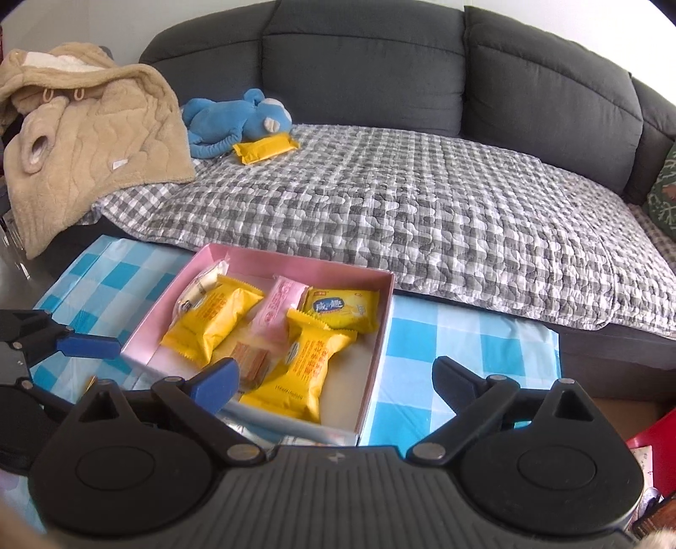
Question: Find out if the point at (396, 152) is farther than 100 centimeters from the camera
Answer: no

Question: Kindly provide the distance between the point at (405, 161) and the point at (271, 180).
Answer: 25.7 centimeters

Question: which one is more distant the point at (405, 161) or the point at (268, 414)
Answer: the point at (405, 161)

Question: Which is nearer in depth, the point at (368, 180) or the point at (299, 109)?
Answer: the point at (368, 180)

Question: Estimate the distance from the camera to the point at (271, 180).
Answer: 49.2 centimeters

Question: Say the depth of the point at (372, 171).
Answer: 51.5 centimeters

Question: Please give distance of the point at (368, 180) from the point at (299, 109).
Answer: 44.5 centimeters

